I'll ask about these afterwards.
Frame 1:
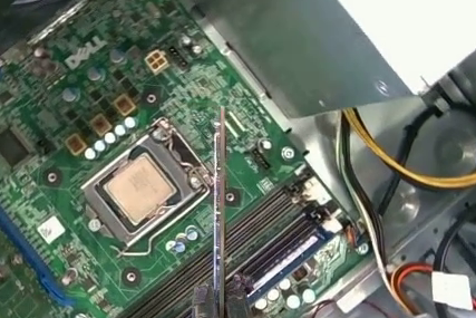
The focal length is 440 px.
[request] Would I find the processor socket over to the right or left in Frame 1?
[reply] left
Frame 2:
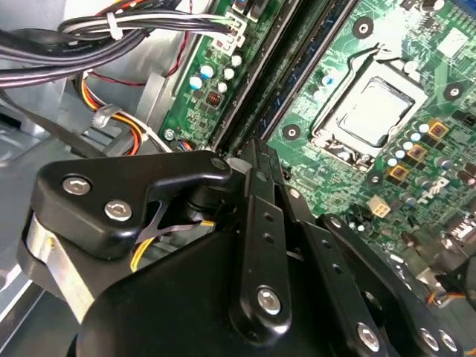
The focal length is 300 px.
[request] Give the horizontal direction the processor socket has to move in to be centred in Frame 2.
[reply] left
